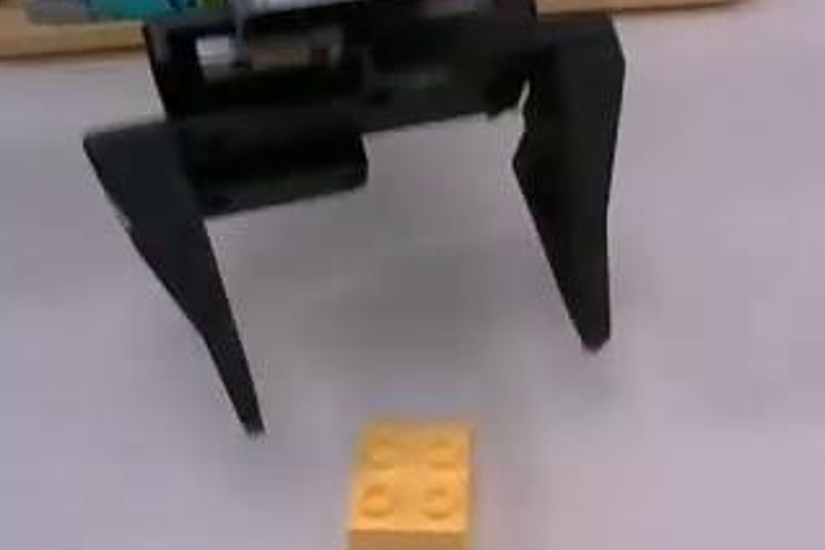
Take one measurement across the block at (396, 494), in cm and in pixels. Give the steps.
Actual size ~ 3.2 cm
Endpoints: (351, 494), (470, 494)
Size in the image = 470 - 351 = 119 px
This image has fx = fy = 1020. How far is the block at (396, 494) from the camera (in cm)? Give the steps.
Depth = focal length * actual size / size in the image = 1020 * 3.2 / 119 = 27.4 cm
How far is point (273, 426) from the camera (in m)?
0.31
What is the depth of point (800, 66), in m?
0.45
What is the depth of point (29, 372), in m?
0.32
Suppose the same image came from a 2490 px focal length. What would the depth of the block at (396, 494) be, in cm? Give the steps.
Depth = focal length * actual size / size in the image = 2490 * 3.2 / 119 = 67.0 cm
